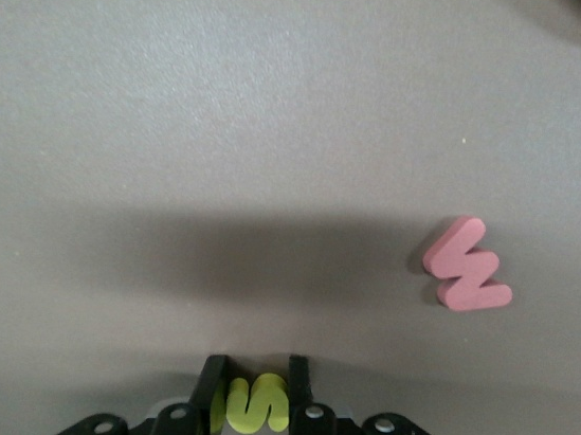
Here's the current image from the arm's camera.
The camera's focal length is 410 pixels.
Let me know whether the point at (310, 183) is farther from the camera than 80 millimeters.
Yep.
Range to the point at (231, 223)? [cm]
14.8 centimeters.
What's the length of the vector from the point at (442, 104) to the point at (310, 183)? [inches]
2.2 inches.
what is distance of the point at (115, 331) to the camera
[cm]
15.0 centimeters.
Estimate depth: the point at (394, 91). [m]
0.145 meters.
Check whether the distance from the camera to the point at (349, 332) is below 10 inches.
Yep.
